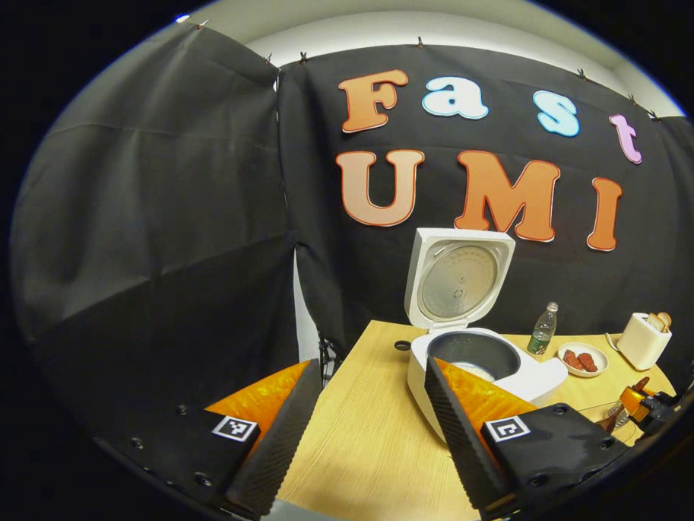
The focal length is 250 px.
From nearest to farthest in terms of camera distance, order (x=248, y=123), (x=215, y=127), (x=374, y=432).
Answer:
(x=374, y=432), (x=215, y=127), (x=248, y=123)

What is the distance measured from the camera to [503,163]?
24.30 inches

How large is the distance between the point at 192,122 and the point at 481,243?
83.7 centimetres

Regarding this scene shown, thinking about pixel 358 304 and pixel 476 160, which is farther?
pixel 358 304

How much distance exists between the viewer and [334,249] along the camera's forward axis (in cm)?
104.2

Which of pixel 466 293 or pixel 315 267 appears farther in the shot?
pixel 315 267

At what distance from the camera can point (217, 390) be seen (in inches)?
23.87

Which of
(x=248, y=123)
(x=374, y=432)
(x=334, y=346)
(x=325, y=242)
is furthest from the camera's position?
(x=334, y=346)

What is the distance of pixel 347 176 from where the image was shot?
873mm

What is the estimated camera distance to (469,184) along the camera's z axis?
26.77 inches

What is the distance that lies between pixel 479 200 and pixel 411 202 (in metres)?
0.232

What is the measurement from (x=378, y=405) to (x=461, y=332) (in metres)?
0.274

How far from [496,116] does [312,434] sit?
45.14 inches

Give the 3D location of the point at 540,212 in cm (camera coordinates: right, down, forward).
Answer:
(63.5, -18.8, 60.3)

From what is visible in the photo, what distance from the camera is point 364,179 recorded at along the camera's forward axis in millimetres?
845

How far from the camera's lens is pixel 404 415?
1.361 feet

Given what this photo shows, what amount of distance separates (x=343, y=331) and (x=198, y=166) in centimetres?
104.4

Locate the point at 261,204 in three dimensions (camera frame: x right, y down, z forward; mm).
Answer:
(-311, -228, 817)

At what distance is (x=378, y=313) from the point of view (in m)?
1.022

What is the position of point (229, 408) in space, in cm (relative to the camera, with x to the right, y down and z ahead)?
(-5.7, 7.6, 8.3)

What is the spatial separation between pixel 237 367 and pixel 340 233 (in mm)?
716

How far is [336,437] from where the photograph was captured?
360 millimetres

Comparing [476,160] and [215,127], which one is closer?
[215,127]
